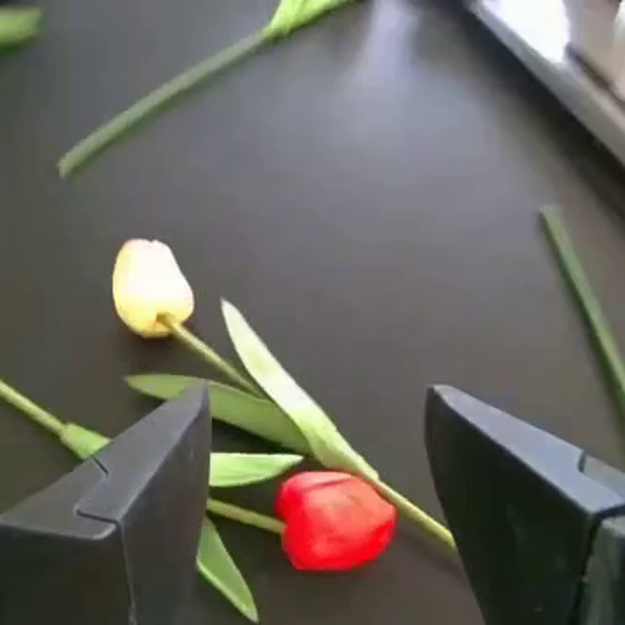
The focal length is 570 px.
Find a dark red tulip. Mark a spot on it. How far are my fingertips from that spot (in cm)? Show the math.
Where the fingertips would meet: at (332, 410), depth: about 10.9 cm
Dark red tulip: at (334, 513), depth: about 20.8 cm
Ahead = object depth - fingertip depth = 20.8 - 10.9 = 9.9 cm
Right of the fingertips: about 1.0 cm
Down from the fingertips: about 5.5 cm
Total distance = sqrt(ahead^2 + right^2 + down^2) = sqrt(9.9^2 + 1.0^2 + 5.5^2) = 11.4 cm
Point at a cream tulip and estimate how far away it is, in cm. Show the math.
Position in the image: (153, 294)
Edge pixels: (153, 242), (153, 337)
Size in the image = 337 - 242 = 95 px
True size: about 4.5 cm
Distance = focal length * true size / size in the image = 570 * 4.5 / 95 = 27.0 cm
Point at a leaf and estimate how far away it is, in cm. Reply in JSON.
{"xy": [238, 408], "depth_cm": 24.6}
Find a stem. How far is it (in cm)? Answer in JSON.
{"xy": [245, 46], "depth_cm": 40.6}
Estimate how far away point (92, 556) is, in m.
0.050
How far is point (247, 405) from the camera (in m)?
0.246
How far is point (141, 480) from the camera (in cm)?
6.7
